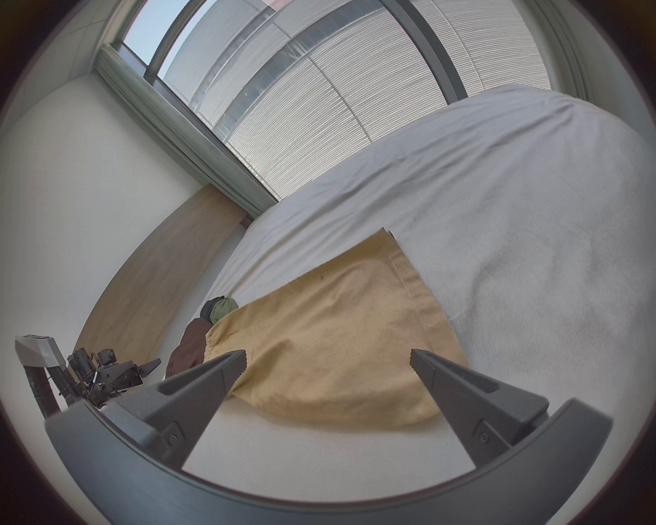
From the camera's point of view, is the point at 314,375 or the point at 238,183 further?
the point at 238,183

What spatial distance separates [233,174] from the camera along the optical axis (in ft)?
3.511

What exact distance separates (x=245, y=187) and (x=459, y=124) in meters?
1.263

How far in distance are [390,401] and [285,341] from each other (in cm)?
14.4

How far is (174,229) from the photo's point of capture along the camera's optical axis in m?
0.868

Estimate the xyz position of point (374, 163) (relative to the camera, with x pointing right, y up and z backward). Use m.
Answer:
(0.166, 0.348, -0.564)

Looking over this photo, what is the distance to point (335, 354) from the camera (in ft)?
0.592

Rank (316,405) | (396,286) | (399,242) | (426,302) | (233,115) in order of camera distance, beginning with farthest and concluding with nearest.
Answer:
(233,115) > (399,242) > (396,286) > (426,302) > (316,405)

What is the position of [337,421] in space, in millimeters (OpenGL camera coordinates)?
(10, -150, -134)

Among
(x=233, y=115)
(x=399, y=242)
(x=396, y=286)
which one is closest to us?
(x=396, y=286)

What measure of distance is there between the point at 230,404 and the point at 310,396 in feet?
0.592

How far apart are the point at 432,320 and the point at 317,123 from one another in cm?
117.9

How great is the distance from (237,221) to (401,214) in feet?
4.173

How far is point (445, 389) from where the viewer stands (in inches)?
2.18

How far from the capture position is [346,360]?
0.172 m

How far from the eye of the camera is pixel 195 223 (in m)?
0.988

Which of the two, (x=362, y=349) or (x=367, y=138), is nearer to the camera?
(x=362, y=349)

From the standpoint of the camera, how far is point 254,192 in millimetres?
1185

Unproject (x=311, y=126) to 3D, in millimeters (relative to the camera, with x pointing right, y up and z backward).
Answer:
(-97, 830, -918)

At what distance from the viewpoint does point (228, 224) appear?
1.181 meters

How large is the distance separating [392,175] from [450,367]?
1.529ft

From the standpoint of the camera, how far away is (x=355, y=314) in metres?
0.211

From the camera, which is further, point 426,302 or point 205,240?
point 205,240
